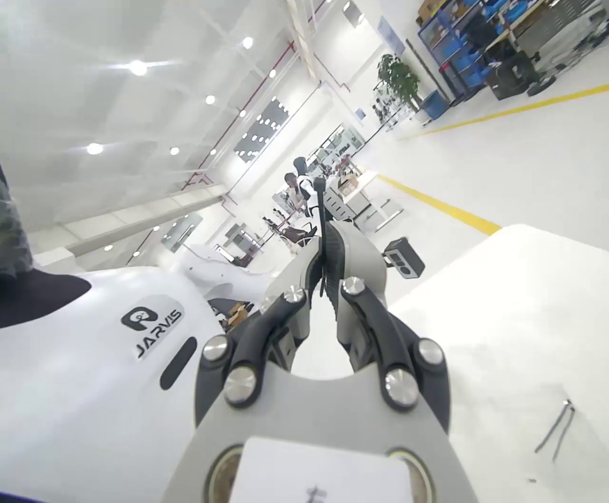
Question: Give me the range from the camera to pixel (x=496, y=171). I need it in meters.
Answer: 2.034 m

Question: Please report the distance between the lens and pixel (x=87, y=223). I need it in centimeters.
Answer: 448.2 cm

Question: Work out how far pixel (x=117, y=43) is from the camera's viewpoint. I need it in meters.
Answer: 3.291 m

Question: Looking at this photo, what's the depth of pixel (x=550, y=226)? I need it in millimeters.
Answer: 1272 mm

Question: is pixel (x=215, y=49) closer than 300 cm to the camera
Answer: no

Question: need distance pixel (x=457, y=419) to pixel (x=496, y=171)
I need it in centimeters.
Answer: 234.7 cm

